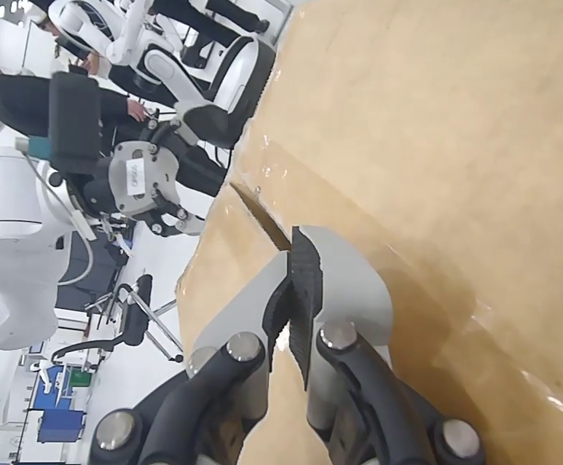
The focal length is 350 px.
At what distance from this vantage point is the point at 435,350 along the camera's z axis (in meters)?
0.102

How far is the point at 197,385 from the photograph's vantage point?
0.074 m

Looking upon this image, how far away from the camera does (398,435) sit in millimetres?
61

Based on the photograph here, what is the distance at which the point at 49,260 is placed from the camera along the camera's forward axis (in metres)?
0.404

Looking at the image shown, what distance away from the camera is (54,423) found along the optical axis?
4068 mm

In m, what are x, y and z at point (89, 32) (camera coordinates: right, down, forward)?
(-0.922, -0.952, 1.712)

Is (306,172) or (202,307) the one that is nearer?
(306,172)

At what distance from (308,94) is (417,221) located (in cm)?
11.2

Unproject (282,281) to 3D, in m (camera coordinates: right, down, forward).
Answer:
(-0.001, 0.016, 0.111)

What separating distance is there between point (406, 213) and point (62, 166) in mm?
252

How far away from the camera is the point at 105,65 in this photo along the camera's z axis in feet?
6.197

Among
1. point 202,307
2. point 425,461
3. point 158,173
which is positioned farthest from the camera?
point 158,173

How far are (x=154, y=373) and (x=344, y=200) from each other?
3.005 m

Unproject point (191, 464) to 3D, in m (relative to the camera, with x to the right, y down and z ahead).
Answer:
(-0.016, 0.041, 0.059)

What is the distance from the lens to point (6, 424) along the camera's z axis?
15.148 ft

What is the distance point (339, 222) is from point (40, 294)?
444 mm

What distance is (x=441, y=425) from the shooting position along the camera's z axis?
6.7 centimetres

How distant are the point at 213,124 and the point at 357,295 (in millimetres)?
322

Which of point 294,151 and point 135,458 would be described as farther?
point 294,151

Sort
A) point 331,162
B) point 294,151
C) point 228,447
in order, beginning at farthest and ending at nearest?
point 294,151 > point 331,162 > point 228,447

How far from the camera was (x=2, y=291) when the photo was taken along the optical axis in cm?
41.3

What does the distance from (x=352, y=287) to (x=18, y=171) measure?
1.268 ft

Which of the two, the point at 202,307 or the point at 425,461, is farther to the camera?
the point at 202,307
